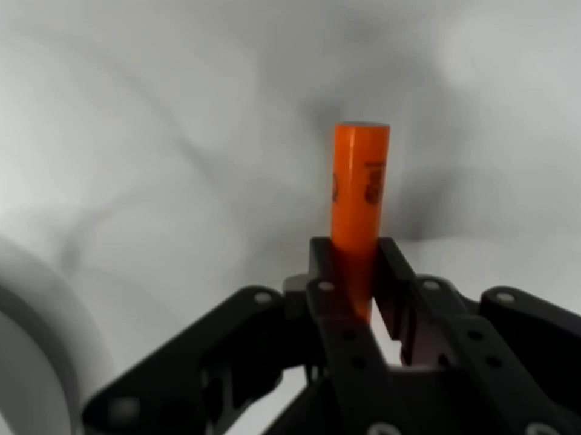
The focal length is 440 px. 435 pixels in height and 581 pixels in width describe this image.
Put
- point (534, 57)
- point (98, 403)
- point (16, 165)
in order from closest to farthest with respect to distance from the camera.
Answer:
point (98, 403) → point (534, 57) → point (16, 165)

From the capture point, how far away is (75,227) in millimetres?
215

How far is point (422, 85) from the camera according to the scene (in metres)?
0.19

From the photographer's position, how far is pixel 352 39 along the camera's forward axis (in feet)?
0.61

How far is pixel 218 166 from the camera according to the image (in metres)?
0.20

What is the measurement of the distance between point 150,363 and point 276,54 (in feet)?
0.47

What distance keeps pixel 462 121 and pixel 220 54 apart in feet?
0.35

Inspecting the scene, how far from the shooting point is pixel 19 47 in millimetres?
193

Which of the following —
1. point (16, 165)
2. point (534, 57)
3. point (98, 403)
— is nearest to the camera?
point (98, 403)

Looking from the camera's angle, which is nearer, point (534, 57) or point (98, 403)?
point (98, 403)

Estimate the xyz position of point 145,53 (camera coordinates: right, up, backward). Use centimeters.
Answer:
(-6.3, 7.2, -19.2)

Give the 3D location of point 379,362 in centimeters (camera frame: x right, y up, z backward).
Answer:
(1.8, -2.9, -9.0)

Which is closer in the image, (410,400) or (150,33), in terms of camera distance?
(410,400)

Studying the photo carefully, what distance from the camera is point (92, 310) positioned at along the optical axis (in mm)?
227

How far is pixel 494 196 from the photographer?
0.20 m

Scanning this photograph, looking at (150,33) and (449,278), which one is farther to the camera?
(449,278)

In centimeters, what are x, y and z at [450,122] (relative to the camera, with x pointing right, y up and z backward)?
(6.8, 4.0, -19.3)

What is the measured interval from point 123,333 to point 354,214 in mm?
146

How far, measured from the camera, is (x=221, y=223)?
21.1cm

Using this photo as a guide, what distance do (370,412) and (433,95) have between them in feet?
0.50

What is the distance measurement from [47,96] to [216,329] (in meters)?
0.16

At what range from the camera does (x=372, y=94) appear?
0.19 meters

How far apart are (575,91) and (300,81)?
113 mm
